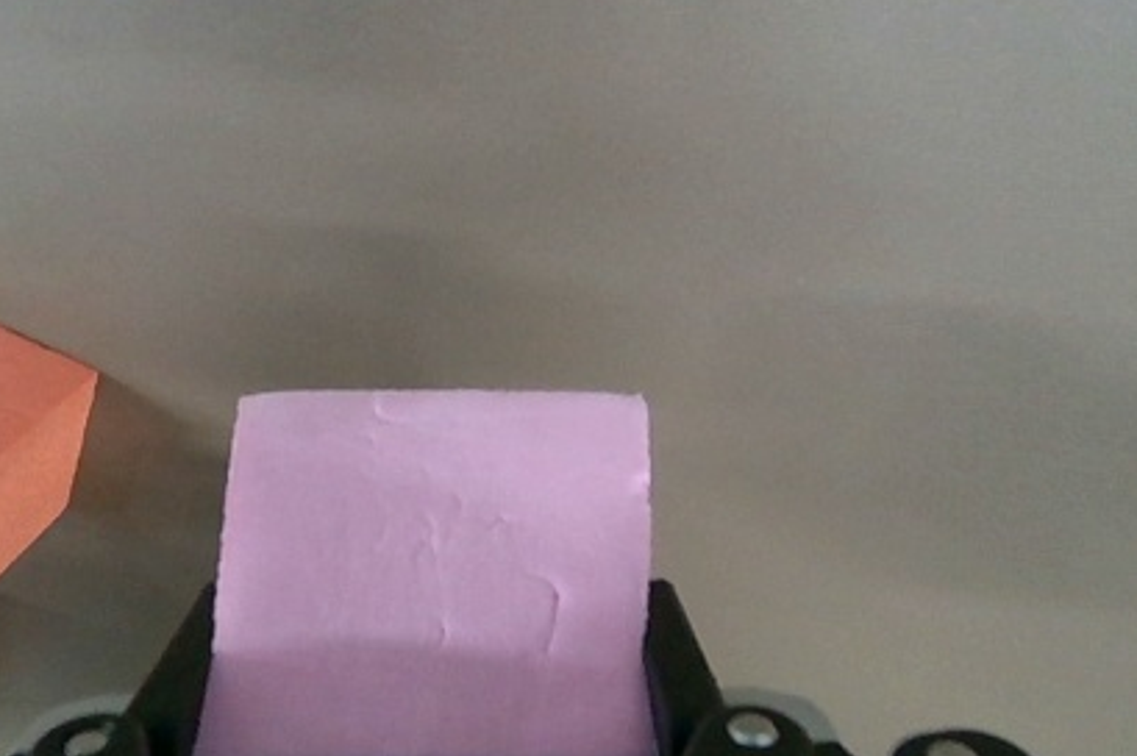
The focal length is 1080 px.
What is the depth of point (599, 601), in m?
0.132
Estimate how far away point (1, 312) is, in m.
0.337
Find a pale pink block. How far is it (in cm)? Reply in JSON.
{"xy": [435, 573], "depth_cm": 13.4}
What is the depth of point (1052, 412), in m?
0.279
